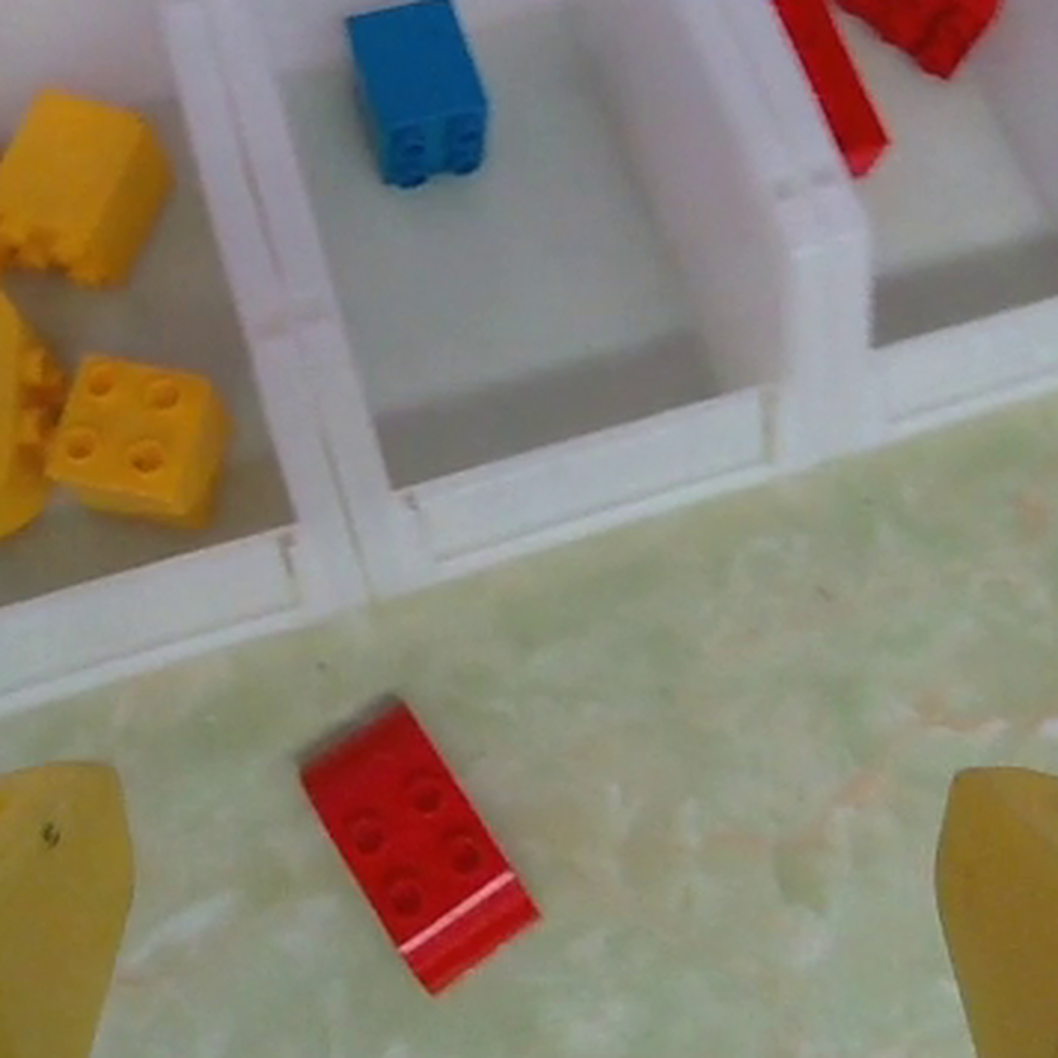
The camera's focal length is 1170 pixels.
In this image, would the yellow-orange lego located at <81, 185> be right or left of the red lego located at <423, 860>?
Left
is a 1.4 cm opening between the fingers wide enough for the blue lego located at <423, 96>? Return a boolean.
False
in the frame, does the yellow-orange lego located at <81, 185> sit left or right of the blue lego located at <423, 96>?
Left
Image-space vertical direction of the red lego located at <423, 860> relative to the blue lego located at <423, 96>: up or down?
Down
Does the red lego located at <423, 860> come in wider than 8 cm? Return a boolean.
False
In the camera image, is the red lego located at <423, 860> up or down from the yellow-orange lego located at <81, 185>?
Down
